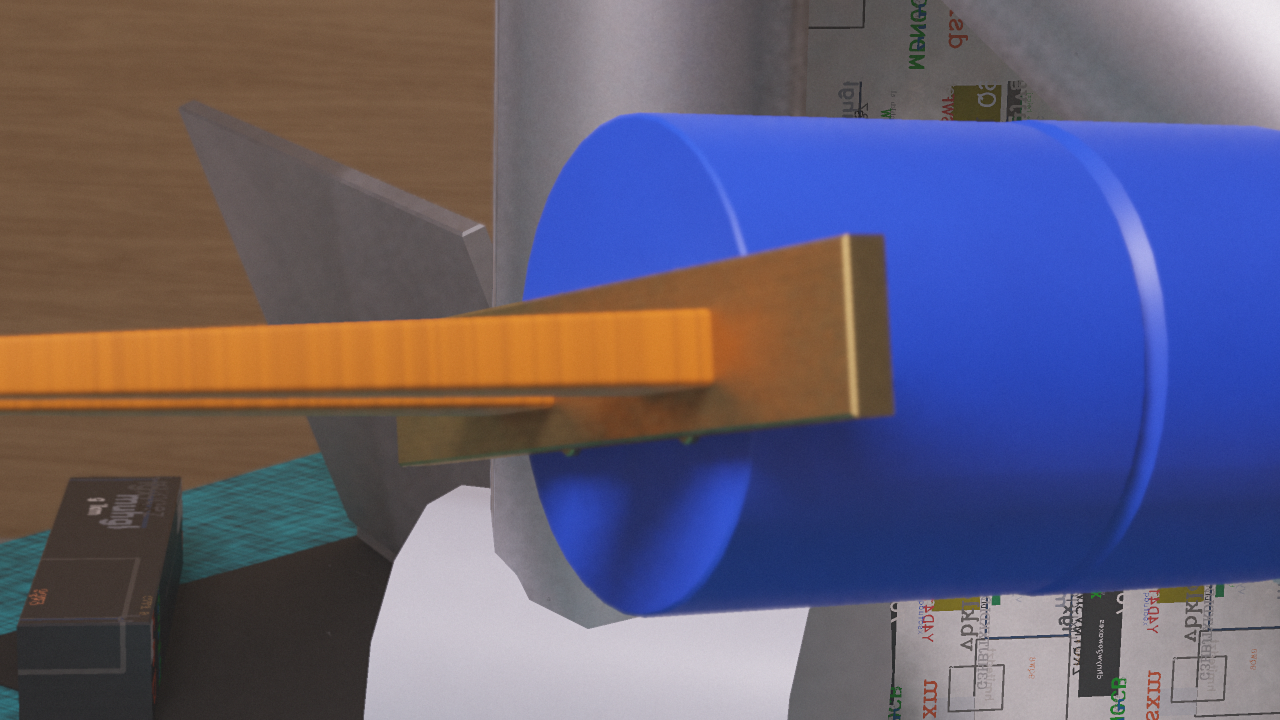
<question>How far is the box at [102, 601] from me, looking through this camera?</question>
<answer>About 102.6 cm.</answer>
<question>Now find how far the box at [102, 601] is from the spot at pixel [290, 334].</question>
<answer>About 68.2 cm.</answer>
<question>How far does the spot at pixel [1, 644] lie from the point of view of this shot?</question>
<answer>About 109.7 cm.</answer>
